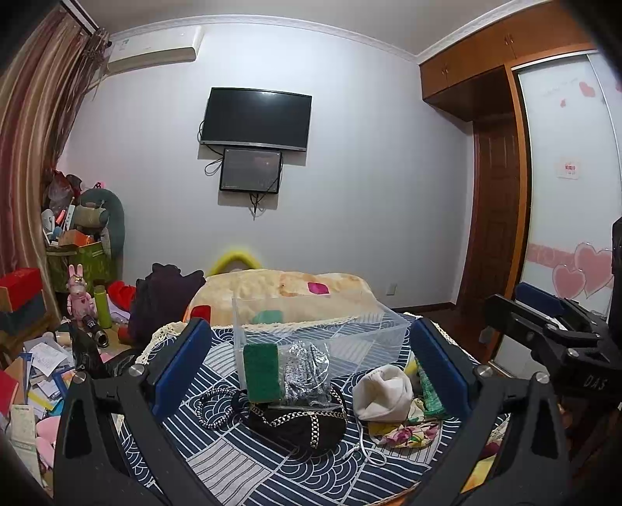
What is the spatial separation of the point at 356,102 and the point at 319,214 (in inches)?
38.05

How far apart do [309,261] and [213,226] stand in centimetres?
74.1

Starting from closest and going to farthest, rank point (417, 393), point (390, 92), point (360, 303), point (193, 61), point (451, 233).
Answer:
point (417, 393), point (360, 303), point (193, 61), point (390, 92), point (451, 233)

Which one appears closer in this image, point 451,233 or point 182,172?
point 182,172

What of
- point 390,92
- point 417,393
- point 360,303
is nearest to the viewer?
point 417,393

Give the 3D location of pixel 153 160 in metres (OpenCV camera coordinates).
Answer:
(-1.117, -0.645, 1.330)

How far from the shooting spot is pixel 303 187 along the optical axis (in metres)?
1.65

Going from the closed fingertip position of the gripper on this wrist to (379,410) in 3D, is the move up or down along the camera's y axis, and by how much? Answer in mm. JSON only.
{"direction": "down", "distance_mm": 126}

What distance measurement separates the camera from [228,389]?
0.27 metres

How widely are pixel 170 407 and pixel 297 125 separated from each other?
1695 millimetres

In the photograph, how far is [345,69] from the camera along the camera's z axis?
152.7 cm

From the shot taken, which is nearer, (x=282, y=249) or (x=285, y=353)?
(x=285, y=353)

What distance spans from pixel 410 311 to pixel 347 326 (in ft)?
6.26

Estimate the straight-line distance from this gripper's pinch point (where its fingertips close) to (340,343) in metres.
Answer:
0.19

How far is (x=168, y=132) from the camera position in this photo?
131.9cm

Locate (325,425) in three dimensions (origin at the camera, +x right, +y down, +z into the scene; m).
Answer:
(0.014, 0.171, 0.190)

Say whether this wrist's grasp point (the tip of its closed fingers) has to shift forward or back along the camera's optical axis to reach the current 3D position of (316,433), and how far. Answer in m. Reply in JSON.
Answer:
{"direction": "forward", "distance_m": 0.047}

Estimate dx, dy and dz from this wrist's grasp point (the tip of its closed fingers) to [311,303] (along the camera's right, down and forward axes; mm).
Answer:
(0, 63, 319)

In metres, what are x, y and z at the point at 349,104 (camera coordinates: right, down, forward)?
(0.295, -1.150, 1.598)

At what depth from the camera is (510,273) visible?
1061mm

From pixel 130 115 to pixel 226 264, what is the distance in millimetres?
1412

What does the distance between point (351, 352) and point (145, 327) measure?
652mm

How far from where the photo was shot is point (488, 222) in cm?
181.7

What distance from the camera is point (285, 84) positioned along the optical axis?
4.769 feet

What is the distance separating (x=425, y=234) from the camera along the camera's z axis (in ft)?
6.56

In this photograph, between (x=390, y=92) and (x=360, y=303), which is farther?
(x=390, y=92)

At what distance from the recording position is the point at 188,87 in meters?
1.27
